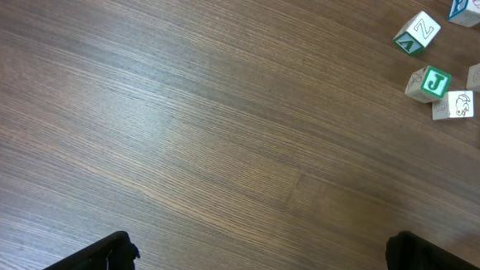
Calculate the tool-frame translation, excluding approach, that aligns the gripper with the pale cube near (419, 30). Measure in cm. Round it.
right 18 centimeters / up 6 centimeters
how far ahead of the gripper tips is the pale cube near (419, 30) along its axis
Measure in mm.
approx. 263 millimeters
